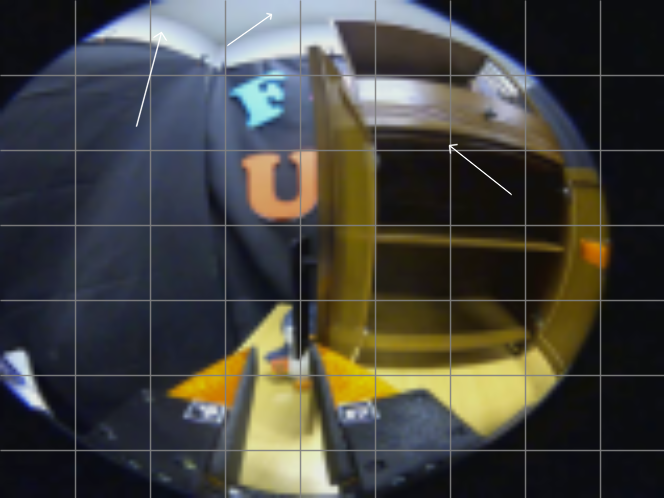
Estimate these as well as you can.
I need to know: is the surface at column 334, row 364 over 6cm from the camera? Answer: Yes.
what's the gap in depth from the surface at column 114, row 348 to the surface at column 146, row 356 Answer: ~9.8cm.
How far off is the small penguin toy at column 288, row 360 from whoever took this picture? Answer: ~39.0cm.
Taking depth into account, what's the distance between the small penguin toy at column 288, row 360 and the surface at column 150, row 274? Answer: ~47.4cm.
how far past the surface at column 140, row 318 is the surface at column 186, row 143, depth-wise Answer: ~10.0cm.
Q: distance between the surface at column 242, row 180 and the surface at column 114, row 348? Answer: ~78.8cm.
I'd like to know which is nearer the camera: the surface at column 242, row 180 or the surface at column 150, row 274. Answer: The surface at column 150, row 274.
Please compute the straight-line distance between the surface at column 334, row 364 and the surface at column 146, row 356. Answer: ~71.4cm.
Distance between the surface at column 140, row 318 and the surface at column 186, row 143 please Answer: ~65.1cm.
